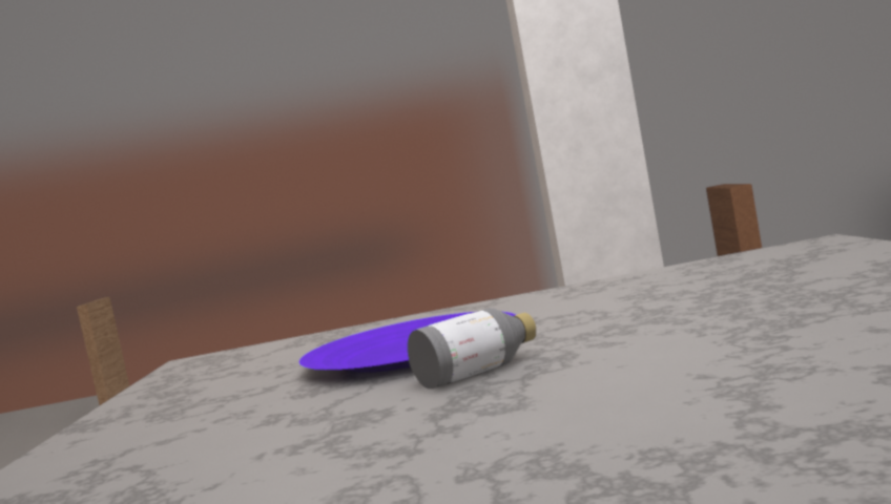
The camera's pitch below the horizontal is 4 degrees.
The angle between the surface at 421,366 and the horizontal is 90 degrees.
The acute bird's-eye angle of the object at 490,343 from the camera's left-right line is 32 degrees.
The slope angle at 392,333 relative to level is 16 degrees.
